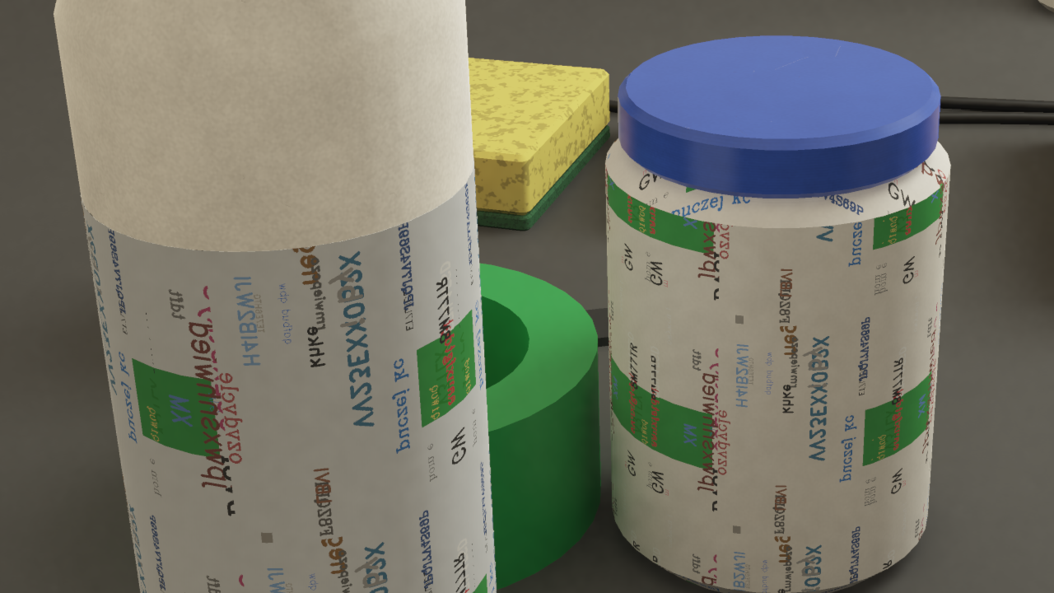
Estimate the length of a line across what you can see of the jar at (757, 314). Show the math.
Real size ≈ 8.3 cm
Endpoints: (608, 314), (940, 314)
Size in the image = 940 − 608 = 332 px
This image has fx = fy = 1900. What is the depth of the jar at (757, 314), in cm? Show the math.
Depth = focal length × real size ÷ size in the image = 1900 × 8.3 ÷ 332 = 47.5 cm
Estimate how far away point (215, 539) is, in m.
0.367
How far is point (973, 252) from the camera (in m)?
0.679
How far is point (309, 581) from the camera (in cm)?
36.8
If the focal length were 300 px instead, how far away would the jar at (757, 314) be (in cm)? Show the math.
Depth = focal length × real size ÷ size in the image = 300 × 8.3 ÷ 332 = 7.5 cm
